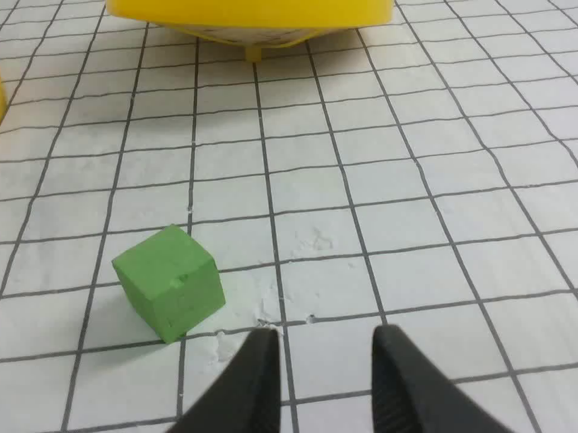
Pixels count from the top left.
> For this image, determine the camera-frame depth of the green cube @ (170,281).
around 239 mm
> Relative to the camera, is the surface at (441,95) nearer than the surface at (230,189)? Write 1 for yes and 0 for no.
0
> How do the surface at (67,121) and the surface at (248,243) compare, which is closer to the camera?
the surface at (248,243)
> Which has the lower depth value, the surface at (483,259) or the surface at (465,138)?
the surface at (483,259)
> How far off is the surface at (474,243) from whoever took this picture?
around 292 mm
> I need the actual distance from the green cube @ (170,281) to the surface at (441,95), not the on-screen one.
around 260 mm
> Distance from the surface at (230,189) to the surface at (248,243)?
around 50 mm
